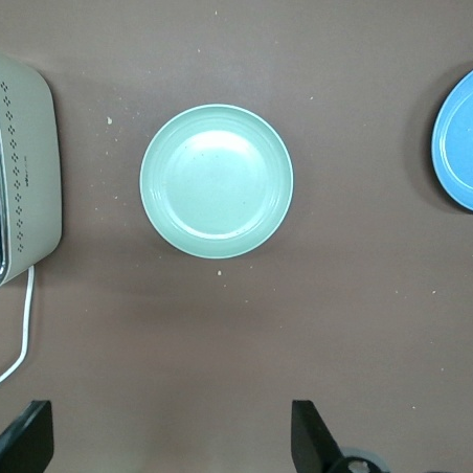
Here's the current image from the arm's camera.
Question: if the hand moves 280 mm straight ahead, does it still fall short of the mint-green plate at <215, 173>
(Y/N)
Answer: Y

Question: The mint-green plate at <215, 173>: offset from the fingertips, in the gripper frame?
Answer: right: 31 mm / up: 139 mm / forward: 392 mm

